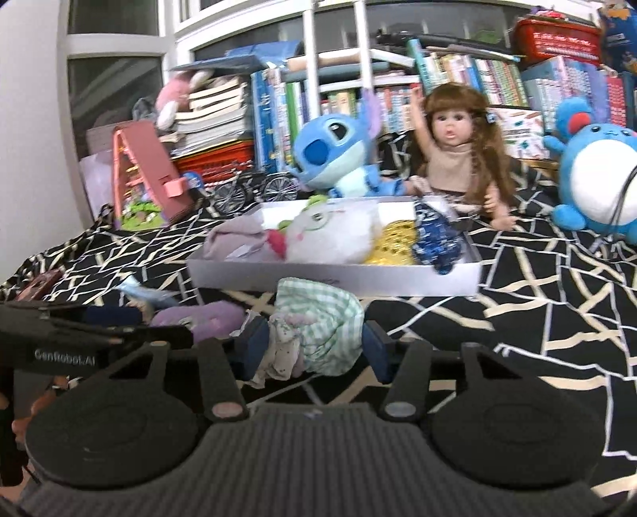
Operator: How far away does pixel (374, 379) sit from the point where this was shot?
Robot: 7.2 in from the camera.
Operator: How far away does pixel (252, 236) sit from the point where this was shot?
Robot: 13.1 in from the camera.
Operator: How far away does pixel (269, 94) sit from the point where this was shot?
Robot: 22.0 in from the camera.
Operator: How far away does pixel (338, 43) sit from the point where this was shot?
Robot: 27.6 in from the camera.
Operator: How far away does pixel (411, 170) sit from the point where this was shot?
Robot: 21.2 in from the camera.
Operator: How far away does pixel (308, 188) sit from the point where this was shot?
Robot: 23.1 in from the camera.
